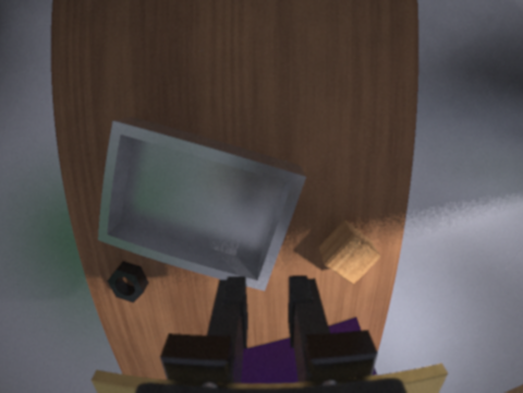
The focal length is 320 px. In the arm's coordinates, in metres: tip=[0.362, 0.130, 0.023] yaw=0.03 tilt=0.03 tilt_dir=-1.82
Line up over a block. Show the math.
Block: at (349, 252)
Where the gripper would land: (267, 235)
Error right in the image ≈ 0.049 m
Error up in the image ≈ -0.001 m
Image right, in the arm's axes = (cos(yaw), sin(yaw)) = (cos(0.03), sin(0.03)) = (1.000, 0.030)
Image up, in the arm's axes = (-sin(yaw), cos(yaw)) = (-0.030, 1.000)
Move = error right × image right + error up × image up = 0.049 × (1.000, 0.030) + (-0.001) × (-0.030, 1.000) = (0.049, 0.000) m
Target = tip + move = (0.362, 0.130) + (0.049, 0.000) = (0.411, 0.130) m
Distance to move = √(0.049² + 0.000²) = 0.049 m
Already lined up (within 0.02 m)? 0.049 ≥ 0.02, so no
